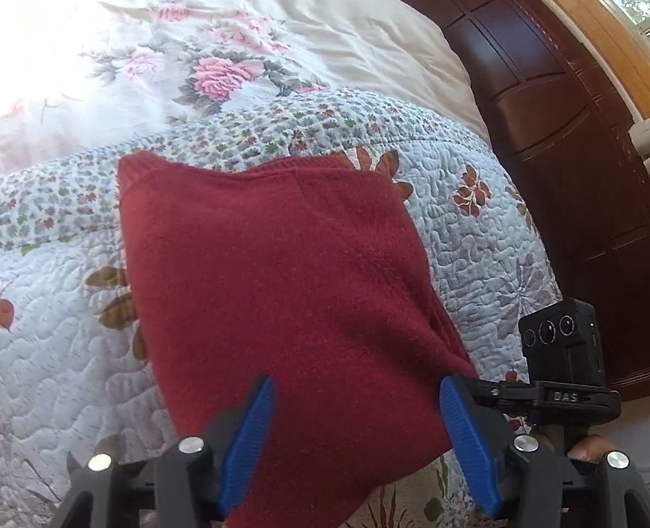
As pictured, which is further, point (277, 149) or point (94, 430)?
point (277, 149)

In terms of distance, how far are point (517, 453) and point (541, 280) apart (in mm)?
516

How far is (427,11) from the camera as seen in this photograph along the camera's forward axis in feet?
3.038

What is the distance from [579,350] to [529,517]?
0.242 m

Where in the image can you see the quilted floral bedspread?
(21, 346)

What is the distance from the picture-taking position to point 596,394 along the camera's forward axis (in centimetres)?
17.6

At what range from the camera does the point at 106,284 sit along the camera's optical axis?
218 mm

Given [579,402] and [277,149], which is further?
[277,149]

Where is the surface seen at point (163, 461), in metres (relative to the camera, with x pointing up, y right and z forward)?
(-0.047, -0.042, 0.065)

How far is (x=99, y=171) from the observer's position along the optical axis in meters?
0.321

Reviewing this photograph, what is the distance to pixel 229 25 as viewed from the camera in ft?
1.990

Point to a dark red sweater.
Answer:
[282, 303]

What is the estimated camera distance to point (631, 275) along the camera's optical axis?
60.8cm

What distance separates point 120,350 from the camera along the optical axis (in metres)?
0.193

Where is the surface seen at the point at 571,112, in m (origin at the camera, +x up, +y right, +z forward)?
(0.453, 0.674, 0.678)

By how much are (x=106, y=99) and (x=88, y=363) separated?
21.20 inches

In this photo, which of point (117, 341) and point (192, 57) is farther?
point (192, 57)

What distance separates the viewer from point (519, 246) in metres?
0.462

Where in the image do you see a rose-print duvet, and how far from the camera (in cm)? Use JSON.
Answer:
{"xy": [184, 64], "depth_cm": 54.3}

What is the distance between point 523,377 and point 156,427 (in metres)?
0.467

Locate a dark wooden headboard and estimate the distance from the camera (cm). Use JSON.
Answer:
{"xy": [564, 151], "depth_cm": 71.6}
